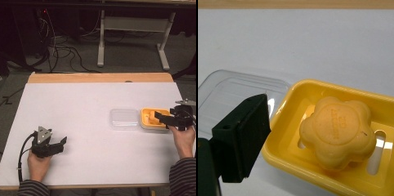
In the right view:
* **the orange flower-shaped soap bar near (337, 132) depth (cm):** 14
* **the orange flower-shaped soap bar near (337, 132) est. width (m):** 0.06
